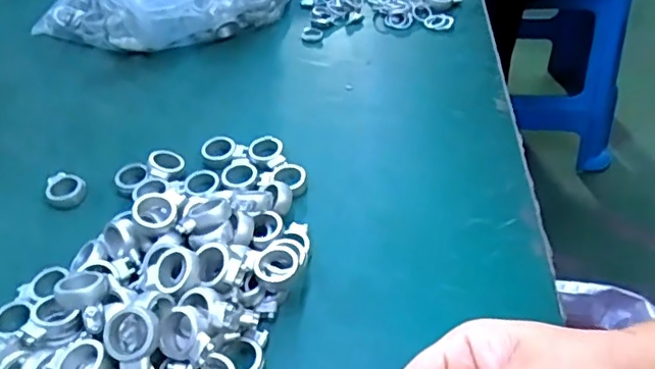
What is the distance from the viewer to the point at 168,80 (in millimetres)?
537

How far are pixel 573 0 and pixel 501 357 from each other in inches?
42.04

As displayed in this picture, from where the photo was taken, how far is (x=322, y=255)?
372 millimetres

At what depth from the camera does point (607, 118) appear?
1.363 m

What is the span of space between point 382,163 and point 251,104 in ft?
0.442

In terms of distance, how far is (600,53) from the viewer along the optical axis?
4.017ft

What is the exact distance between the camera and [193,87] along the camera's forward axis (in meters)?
0.530

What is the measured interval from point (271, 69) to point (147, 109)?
0.381 feet

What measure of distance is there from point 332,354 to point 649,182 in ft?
4.187

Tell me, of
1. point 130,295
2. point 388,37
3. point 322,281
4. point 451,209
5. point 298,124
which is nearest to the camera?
point 130,295

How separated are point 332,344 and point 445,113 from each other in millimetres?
219

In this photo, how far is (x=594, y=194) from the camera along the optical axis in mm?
1351

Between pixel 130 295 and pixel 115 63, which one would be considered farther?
pixel 115 63

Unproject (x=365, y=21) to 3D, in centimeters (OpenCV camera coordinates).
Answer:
(3.8, -16.0, 57.1)

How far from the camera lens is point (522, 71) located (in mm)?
1648

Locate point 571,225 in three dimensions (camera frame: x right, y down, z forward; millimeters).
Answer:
(546, 92, 1303)

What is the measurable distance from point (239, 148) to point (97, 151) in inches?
4.54

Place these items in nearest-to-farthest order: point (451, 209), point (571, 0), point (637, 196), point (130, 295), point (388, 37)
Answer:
point (130, 295) → point (451, 209) → point (388, 37) → point (571, 0) → point (637, 196)

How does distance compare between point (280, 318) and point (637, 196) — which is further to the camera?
point (637, 196)

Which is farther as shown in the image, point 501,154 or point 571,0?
point 571,0

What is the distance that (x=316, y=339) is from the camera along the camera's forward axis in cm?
33.1

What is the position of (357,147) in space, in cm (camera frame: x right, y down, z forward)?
(2.3, -2.9, 45.0)

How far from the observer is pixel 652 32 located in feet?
5.513
